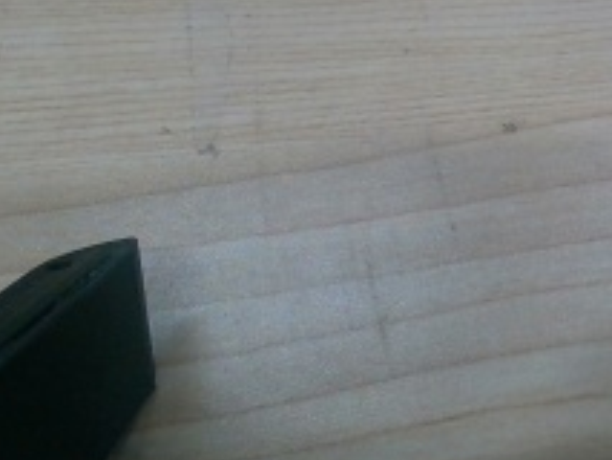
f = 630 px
From the camera, how far is the surface at 435,173?
A: 7 cm B: 11 cm C: 2 cm D: 4 cm
=> B
Estimate the distance between the camera and the surface at 1,225.
A: 8 cm B: 12 cm
=> B
Would you say the surface at 492,280 lies more than 5.8 cm from where the camera is?
A: Yes B: No
=> A
In this picture, how far from the camera is the surface at 426,458?
A: 9 cm B: 14 cm
=> A
